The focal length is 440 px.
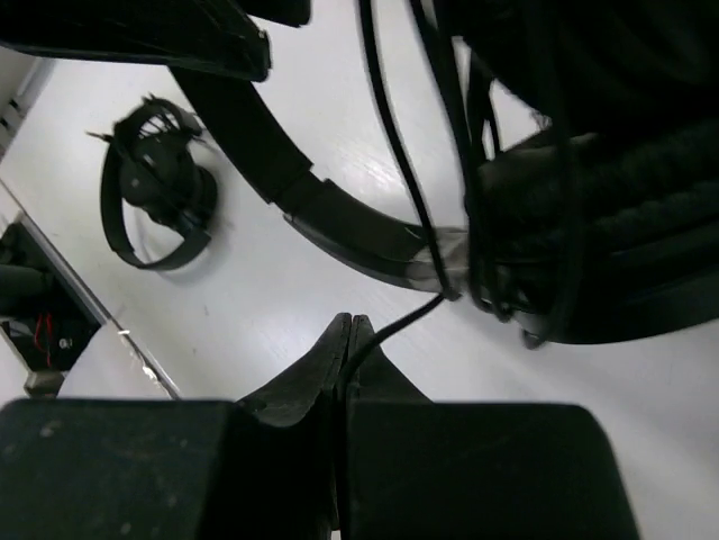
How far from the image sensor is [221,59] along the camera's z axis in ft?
0.411

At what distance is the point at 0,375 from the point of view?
520 millimetres

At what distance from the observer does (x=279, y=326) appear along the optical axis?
392 mm

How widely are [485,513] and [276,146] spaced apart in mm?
161

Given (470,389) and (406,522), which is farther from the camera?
(470,389)

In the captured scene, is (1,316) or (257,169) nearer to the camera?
(257,169)

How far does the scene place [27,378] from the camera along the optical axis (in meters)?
0.503

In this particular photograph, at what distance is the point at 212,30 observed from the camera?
0.120m

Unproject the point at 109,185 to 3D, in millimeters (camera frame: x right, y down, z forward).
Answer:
(-255, -80, 428)

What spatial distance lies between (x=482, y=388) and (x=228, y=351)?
0.756ft

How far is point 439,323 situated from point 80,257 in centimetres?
41.6

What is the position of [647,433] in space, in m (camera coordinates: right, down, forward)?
(0.182, 0.109, 0.285)

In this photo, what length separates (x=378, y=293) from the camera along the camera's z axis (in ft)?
1.188

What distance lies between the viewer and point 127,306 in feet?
1.514

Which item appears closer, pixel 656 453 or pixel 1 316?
pixel 656 453

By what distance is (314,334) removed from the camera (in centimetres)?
37.9

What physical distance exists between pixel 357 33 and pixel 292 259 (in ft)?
0.692
